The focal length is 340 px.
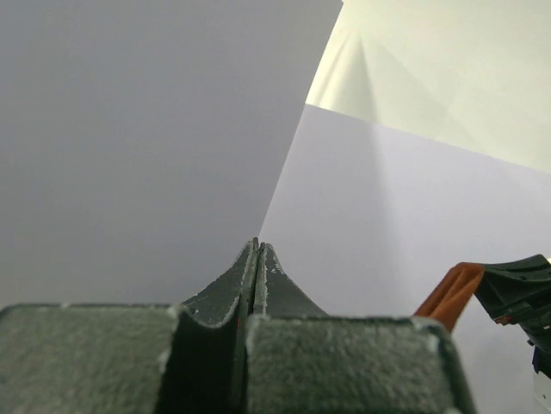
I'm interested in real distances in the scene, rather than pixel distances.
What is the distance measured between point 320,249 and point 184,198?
1.450 feet

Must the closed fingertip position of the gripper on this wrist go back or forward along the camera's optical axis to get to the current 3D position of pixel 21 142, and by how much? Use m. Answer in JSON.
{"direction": "forward", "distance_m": 0.464}

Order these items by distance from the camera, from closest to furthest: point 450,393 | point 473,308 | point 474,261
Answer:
point 450,393
point 473,308
point 474,261

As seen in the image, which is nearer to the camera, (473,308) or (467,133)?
(473,308)

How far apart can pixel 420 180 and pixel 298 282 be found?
0.490m

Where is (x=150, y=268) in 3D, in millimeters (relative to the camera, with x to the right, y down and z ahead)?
(-347, 166, 940)

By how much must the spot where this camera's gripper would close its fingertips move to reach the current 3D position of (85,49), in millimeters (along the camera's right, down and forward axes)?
(-347, -316, 474)

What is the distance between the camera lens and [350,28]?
107.3 cm

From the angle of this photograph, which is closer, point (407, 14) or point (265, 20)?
point (265, 20)

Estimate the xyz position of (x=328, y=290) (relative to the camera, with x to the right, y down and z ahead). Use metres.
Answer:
(0.166, 0.248, 1.034)

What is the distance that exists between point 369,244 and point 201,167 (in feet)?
1.701

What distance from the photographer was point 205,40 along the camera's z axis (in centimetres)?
77.9

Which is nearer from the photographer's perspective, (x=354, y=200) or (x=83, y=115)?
(x=83, y=115)

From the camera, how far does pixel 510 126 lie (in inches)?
31.71

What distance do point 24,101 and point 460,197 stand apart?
94.8 cm

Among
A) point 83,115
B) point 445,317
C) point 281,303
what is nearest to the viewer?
point 281,303

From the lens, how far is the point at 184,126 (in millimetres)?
835

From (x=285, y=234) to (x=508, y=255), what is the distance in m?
0.630

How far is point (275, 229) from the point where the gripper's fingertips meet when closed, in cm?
102.7

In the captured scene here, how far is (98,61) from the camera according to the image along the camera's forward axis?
0.647 metres

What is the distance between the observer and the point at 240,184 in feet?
3.472

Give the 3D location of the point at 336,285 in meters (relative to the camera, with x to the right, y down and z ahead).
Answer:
(0.187, 0.229, 1.018)

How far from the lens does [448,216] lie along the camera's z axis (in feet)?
2.753

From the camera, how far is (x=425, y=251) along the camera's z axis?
0.867m

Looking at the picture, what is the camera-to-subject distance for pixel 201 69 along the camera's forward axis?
804mm

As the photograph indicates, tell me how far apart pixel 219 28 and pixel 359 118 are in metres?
0.469

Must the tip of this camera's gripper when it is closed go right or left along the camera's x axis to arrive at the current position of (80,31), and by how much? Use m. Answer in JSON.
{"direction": "left", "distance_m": 0.347}
